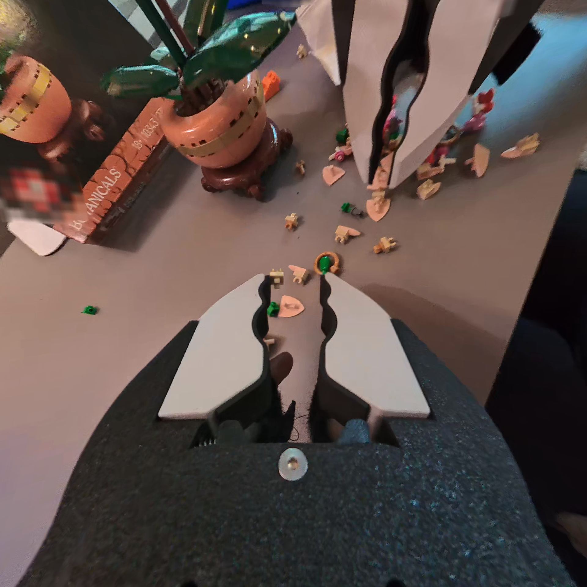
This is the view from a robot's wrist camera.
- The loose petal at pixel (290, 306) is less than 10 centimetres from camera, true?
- no
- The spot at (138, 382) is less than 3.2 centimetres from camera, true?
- no
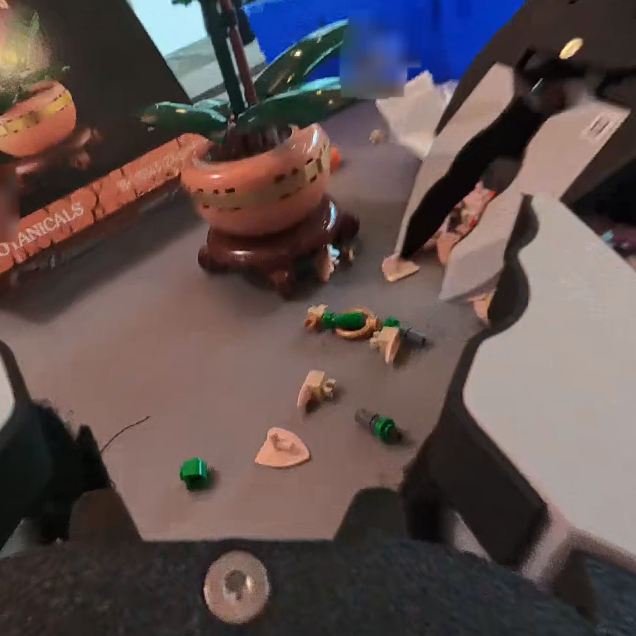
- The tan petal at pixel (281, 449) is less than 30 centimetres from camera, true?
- yes
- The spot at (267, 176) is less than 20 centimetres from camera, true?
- no
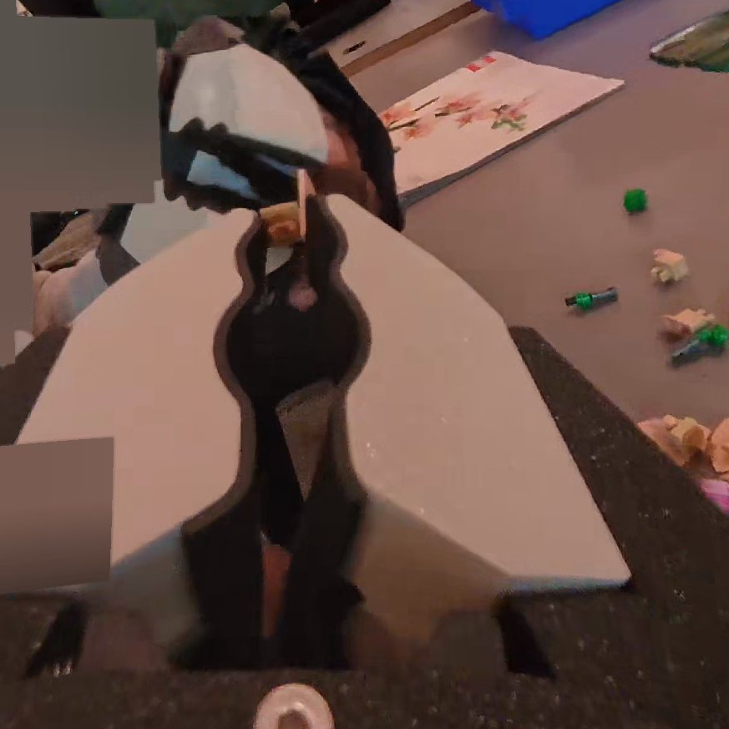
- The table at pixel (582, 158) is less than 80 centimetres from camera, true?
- yes
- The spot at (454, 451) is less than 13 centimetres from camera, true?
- yes
